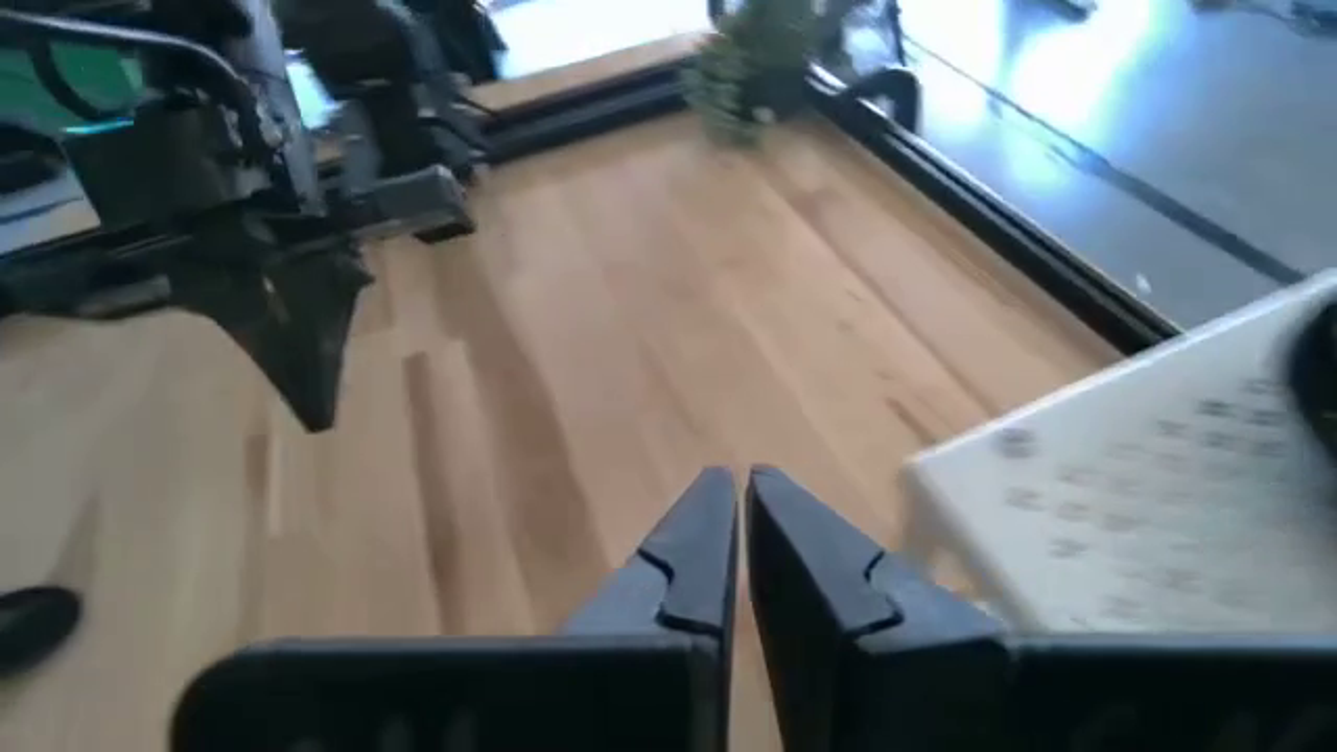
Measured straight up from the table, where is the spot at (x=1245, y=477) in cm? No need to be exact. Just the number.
15
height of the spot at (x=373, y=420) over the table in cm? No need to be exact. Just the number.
0
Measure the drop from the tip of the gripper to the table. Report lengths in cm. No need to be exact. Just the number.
22
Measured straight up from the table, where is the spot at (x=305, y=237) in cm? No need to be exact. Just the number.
16
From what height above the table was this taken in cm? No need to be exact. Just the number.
31
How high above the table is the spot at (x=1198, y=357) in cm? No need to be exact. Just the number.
16
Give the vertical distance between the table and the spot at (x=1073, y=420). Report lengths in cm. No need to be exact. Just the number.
15
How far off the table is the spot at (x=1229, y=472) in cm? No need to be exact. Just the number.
15
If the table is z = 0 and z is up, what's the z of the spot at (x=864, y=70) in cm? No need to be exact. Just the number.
4
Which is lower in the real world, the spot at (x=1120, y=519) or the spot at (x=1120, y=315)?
spot at (x=1120, y=315)
